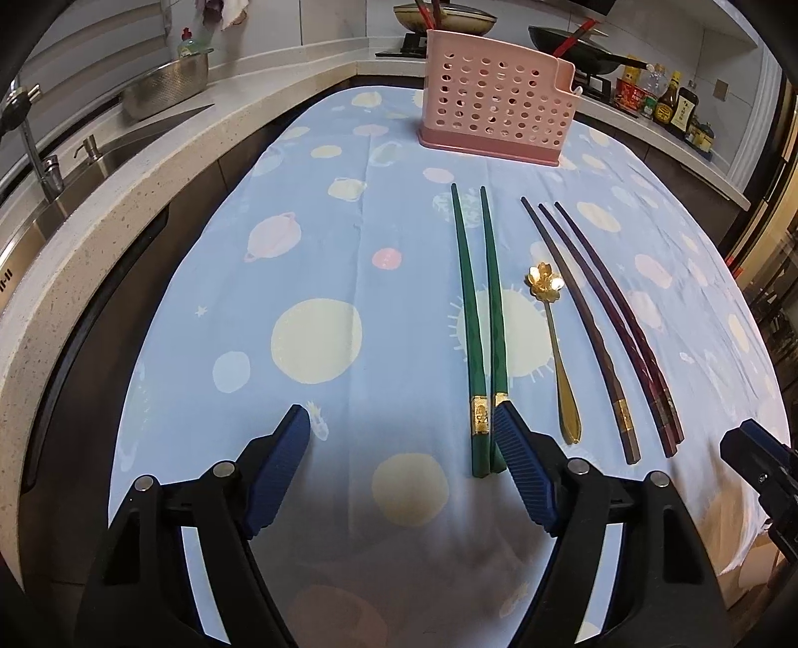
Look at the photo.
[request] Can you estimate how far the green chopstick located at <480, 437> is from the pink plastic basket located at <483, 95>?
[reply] 12.8 inches
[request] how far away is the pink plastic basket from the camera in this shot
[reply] 10.0 inches
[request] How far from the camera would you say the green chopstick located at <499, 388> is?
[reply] 5.9 inches
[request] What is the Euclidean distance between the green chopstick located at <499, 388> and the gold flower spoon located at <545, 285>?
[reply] 3.2 inches
